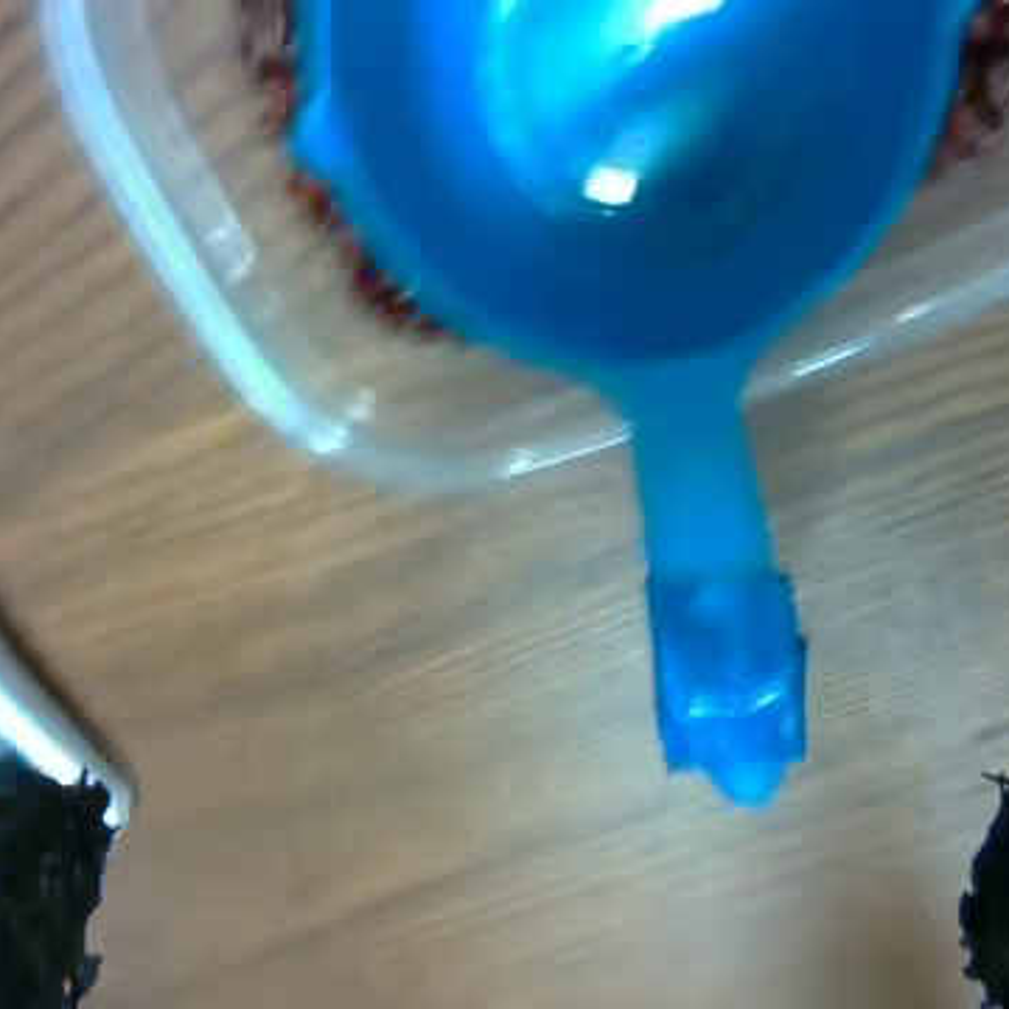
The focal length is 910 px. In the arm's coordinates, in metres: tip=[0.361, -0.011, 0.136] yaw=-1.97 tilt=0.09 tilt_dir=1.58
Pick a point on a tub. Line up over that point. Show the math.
Tub: at (161, 267)
Going straight down, the gripper lands at: (600, 382)
Error right in the picture ≈ -0.108 m
Error up in the picture ≈ 0.026 m
Picture right, in the arm's axes = (cos(yaw), sin(yaw)) = (cos(-1.97), sin(-1.97)) = (-0.389, -0.921)
Picture up, in the arm's axes = (-sin(yaw), cos(yaw)) = (0.921, -0.389)
Move = error right × picture right + error up × picture up = -0.108 × (-0.389, -0.921) + 0.026 × (0.921, -0.389) = (0.066, 0.089) m
New position = tip + move = (0.361, -0.011) + (0.066, 0.089) = (0.427, 0.078) m
Length of the move = √(0.066² + 0.089²) = 0.111 m
Lined up before the move (within 0.02 m)? 0.111 ≥ 0.02, so no
